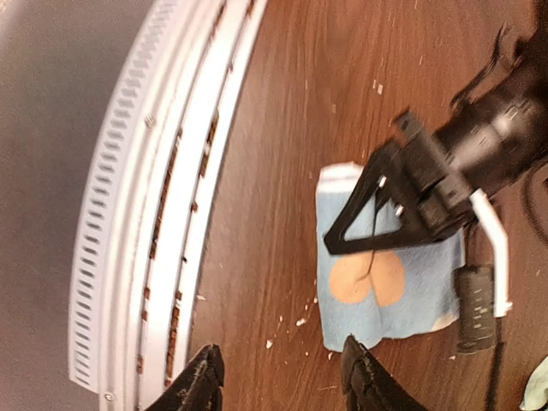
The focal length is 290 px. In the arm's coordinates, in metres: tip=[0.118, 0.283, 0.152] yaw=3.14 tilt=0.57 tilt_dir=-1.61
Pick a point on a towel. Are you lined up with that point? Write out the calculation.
Towel: at (406, 297)
Where the gripper would land: (278, 297)
Error right in the picture ≈ 0.106 m
Error up in the picture ≈ -0.006 m
Picture right, in the arm's axes = (cos(yaw), sin(yaw)) = (cos(3.14), sin(3.14)) = (-1.000, 0.002)
Picture up, in the arm's axes = (-sin(yaw), cos(yaw)) = (-0.002, -1.000)
Move = error right × picture right + error up × picture up = 0.106 × (-1.000, 0.002) + (-0.006) × (-0.002, -1.000) = (-0.106, 0.006) m
Target = tip + move = (0.118, 0.283) + (-0.106, 0.006) = (0.012, 0.289) m
Distance to move = √((-0.106)² + 0.006²) = 0.106 m
Lined up (within 0.02 m)? 0.106 ≥ 0.02, so no
